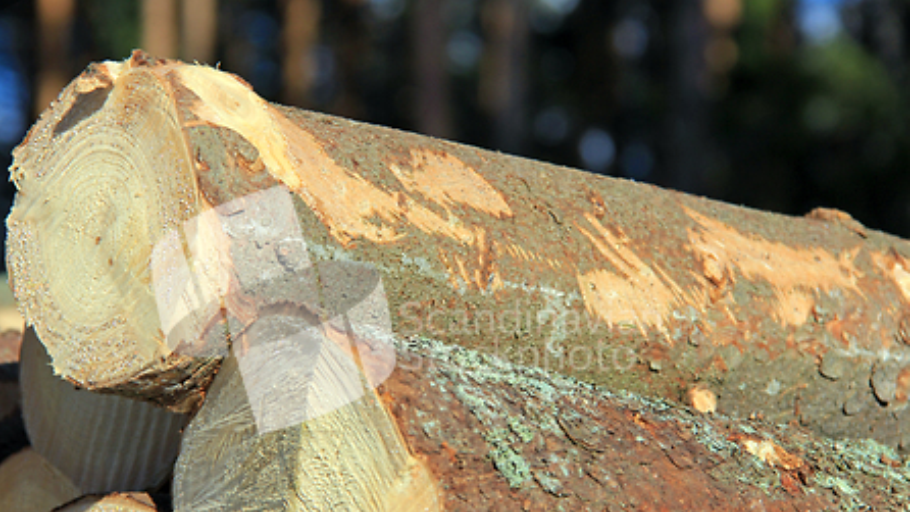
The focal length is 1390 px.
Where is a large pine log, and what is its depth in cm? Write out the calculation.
Pixel: (94, 429)
Endpoints: (21, 384), (168, 476)
Span in the image = sqrt((168 - 21)^2 + (476 - 384)^2) = 173 px
Real span ≈ 17.0 cm
Depth = focal length * real span / span in the image = 1390 * 17.0 / 173 = 136.6 cm
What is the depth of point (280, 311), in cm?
117.3
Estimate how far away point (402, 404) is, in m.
1.101
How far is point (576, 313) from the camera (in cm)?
136.2
